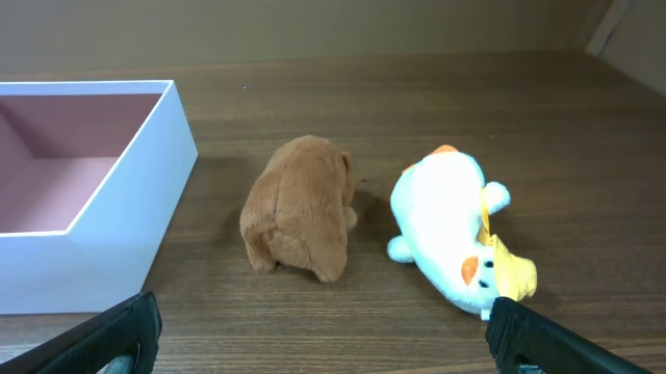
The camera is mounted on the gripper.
1. distance camera the spot at <194, 108>
About 458 mm
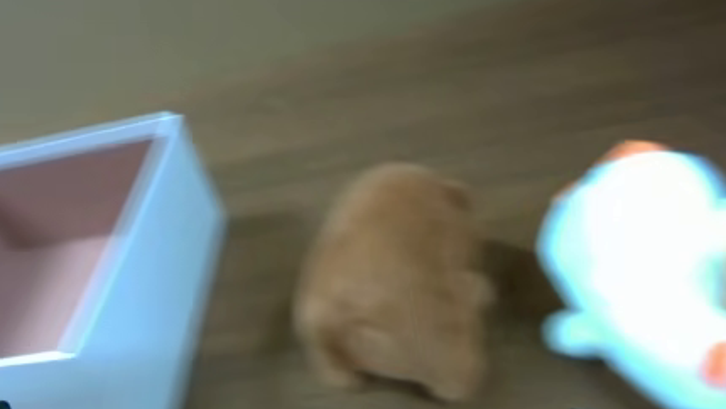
2. distance camera the spot at <586, 205>
About 255 mm
